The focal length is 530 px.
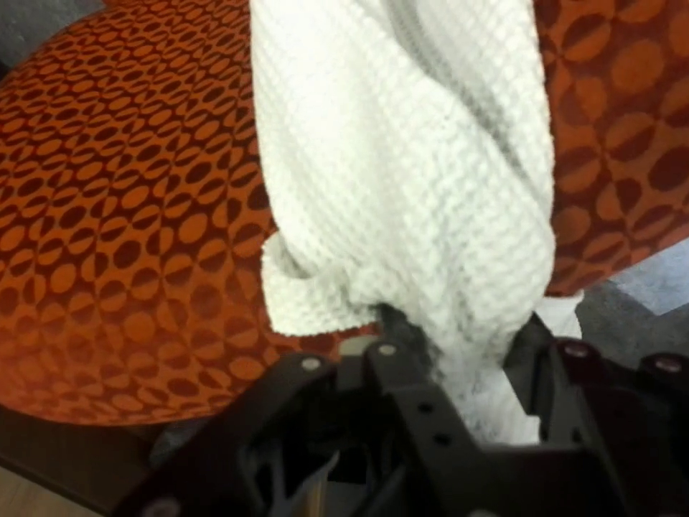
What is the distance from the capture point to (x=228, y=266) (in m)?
0.185

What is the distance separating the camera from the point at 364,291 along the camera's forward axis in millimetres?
152

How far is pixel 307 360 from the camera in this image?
0.392 feet

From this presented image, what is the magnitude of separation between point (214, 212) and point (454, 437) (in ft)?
0.444

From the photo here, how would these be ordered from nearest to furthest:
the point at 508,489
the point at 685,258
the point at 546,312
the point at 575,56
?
the point at 508,489 < the point at 575,56 < the point at 546,312 < the point at 685,258

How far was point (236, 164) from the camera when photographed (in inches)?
8.12

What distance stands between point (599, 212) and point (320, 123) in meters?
0.086

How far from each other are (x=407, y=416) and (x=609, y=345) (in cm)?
180.1

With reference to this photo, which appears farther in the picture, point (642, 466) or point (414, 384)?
point (414, 384)

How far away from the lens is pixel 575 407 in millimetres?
97

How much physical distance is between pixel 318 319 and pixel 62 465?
764 mm

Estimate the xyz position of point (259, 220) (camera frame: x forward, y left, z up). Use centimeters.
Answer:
(18.7, 3.0, 1.4)

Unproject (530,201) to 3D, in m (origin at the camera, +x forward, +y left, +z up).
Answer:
(0.138, -0.049, 0.015)

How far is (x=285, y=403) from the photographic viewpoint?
0.344 feet

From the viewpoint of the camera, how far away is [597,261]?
163mm

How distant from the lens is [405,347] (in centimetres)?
12.7

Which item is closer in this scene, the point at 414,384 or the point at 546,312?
the point at 414,384

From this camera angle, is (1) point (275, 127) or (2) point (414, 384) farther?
(1) point (275, 127)

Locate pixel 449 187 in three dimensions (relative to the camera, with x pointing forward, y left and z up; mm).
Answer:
(134, -27, 18)

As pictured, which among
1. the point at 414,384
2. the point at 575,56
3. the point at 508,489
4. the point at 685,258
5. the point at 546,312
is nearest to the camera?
the point at 508,489

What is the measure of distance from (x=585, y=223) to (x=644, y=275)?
1.520m

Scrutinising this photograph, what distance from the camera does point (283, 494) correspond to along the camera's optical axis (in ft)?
0.343

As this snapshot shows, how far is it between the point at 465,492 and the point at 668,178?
12.0cm
